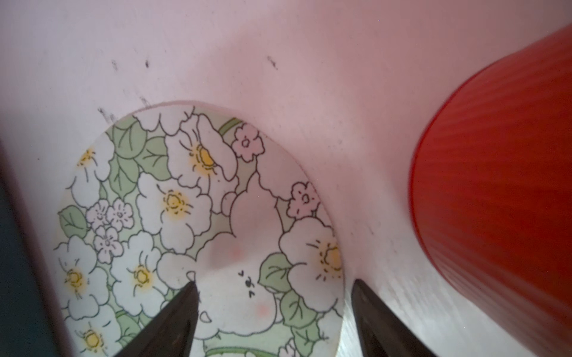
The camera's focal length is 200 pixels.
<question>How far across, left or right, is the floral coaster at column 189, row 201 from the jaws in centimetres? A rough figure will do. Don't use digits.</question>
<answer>left by five centimetres</answer>
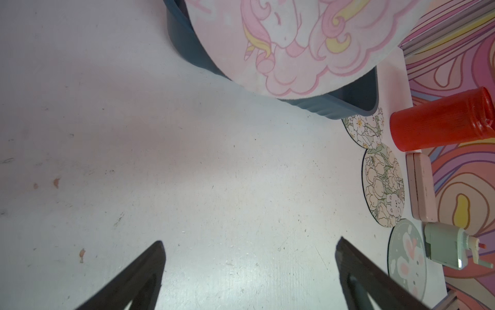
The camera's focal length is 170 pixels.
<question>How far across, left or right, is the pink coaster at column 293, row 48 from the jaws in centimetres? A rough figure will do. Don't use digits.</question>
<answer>right by four centimetres</answer>
